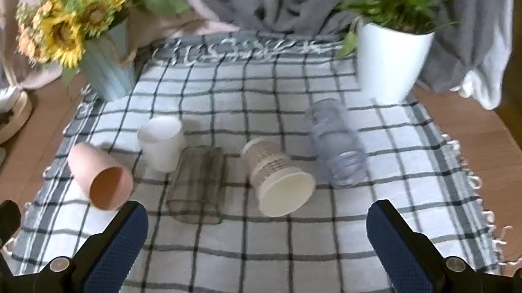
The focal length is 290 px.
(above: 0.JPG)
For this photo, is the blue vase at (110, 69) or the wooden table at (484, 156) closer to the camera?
It looks like the wooden table is nearer.
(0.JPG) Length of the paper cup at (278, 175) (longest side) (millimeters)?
Roughly 104 millimeters.
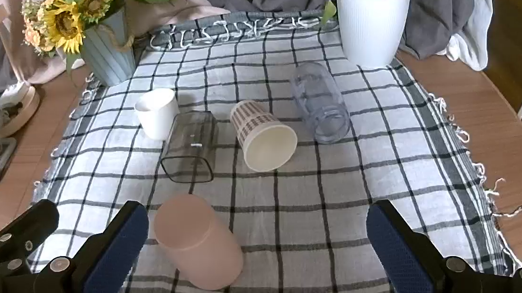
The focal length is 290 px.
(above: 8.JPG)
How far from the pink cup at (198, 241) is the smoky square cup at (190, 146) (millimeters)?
It comes to 169 millimeters.
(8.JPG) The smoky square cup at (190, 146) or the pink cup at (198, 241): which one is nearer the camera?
The nearer one is the pink cup.
